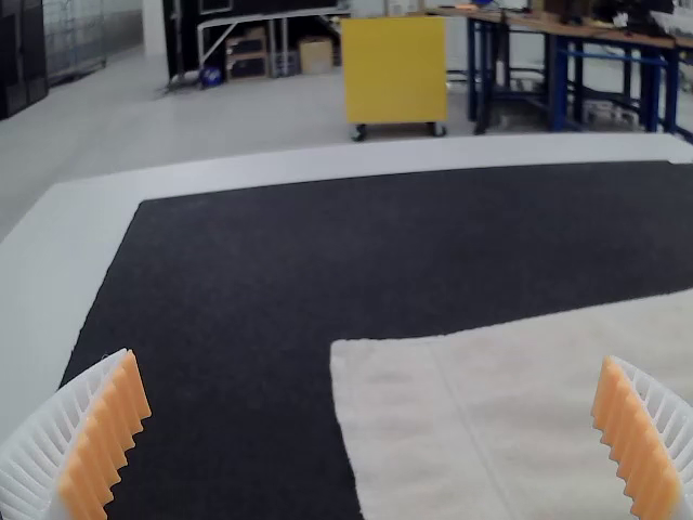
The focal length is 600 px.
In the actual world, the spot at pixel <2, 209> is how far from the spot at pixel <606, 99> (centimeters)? Looks like 439.5 cm.
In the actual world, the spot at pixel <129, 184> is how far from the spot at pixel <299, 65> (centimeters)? Looks like 565.7 cm.
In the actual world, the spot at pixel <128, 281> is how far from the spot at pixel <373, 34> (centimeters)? Looks like 306.7 cm.
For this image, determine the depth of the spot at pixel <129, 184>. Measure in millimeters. Maybe 922 mm.
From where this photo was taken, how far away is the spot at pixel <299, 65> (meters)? I'd say 6.161 m.
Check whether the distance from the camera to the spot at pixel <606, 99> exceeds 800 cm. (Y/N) N
